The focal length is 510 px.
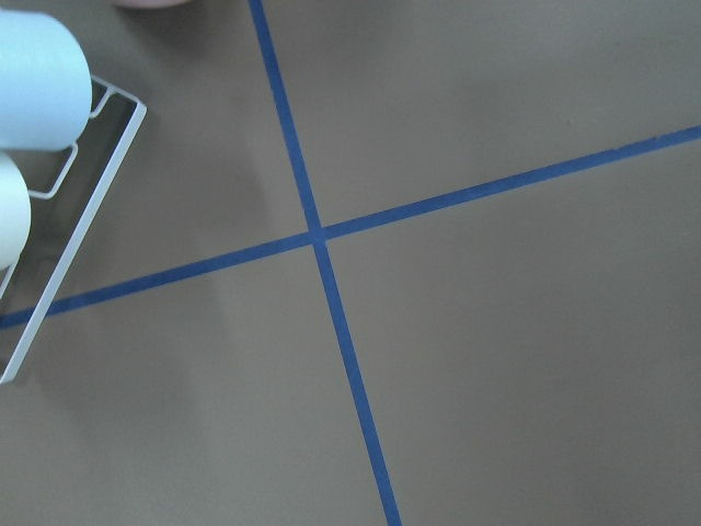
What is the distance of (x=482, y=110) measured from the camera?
385 millimetres

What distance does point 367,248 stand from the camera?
0.381 m

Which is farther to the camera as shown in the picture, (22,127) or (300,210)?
(300,210)

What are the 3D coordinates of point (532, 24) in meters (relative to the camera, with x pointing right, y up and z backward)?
(0.138, 0.184, -0.387)

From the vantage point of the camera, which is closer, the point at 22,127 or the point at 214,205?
the point at 22,127

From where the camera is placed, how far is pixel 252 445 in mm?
376

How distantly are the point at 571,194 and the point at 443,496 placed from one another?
0.245 m

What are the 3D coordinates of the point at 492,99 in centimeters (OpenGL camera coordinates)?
(10.7, 12.6, -38.5)

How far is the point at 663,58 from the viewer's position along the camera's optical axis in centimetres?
38.7

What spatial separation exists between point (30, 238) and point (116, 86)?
0.130 metres

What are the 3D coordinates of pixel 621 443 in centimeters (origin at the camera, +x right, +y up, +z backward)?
(20.1, -13.2, -37.7)

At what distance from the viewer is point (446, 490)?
376 millimetres

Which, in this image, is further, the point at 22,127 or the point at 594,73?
the point at 594,73

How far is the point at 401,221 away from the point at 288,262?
0.090 m

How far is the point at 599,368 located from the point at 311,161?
0.265m

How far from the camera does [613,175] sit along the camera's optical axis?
38.4 centimetres

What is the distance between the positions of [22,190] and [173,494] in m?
0.235

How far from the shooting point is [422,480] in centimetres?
37.6

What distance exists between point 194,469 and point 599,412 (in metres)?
0.303

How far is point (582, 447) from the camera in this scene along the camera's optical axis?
377 mm

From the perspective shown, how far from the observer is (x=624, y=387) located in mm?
379
